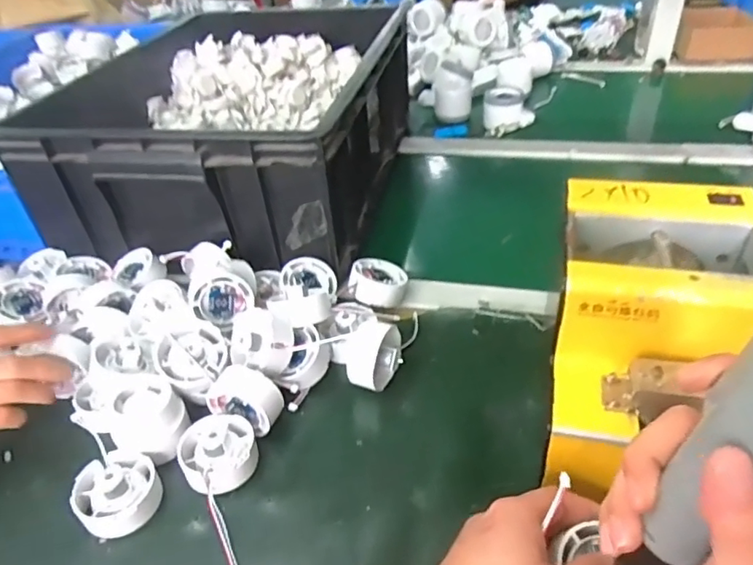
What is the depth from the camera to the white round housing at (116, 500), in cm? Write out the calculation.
Opposite edges: (69, 497), (163, 497)
True size across the view ≈ 6.7 cm
Size in the image = 163 − 69 = 94 px
Focal length ≈ 560 px
Depth = focal length × true size / size in the image = 560 × 6.7 / 94 = 39.9 cm
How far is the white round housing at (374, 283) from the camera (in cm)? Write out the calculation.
Opposite edges: (347, 283), (408, 283)
True size across the view ≈ 6.0 cm
Size in the image = 408 − 347 = 61 px
Depth = focal length × true size / size in the image = 560 × 6.0 / 61 = 55.1 cm
